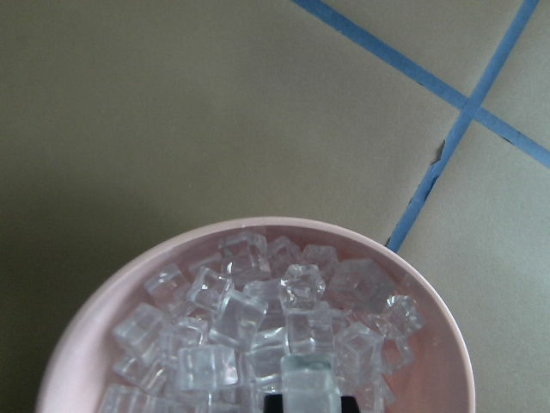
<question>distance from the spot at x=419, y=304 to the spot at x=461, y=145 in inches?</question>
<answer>5.3</answer>
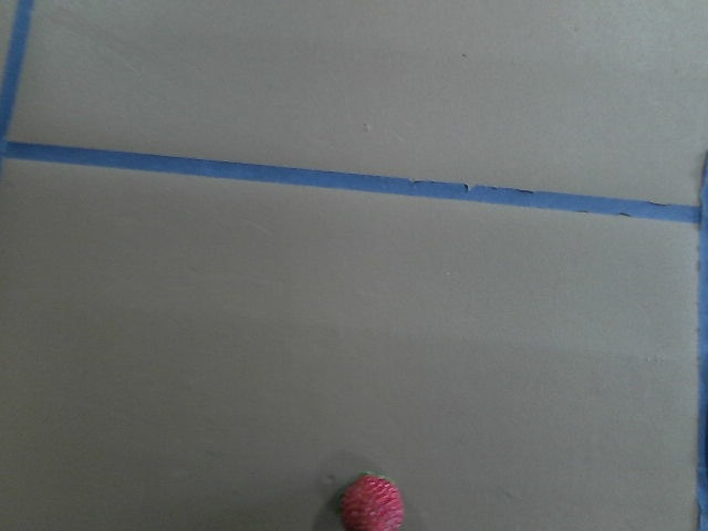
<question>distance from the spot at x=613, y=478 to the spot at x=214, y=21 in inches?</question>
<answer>13.3</answer>
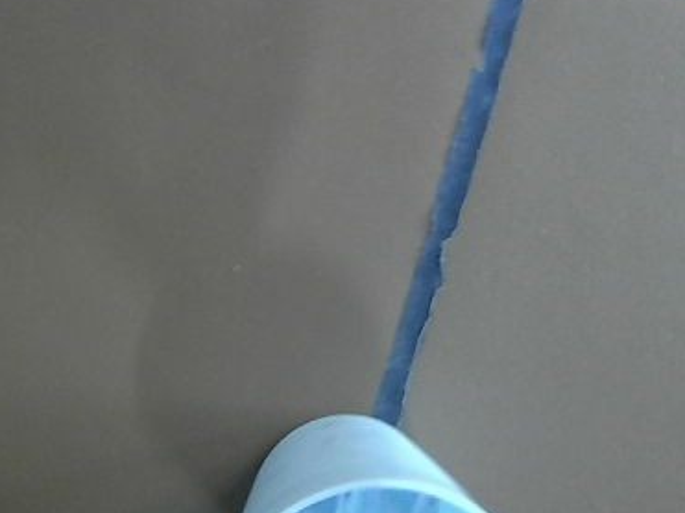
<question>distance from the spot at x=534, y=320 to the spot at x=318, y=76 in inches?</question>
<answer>4.1</answer>
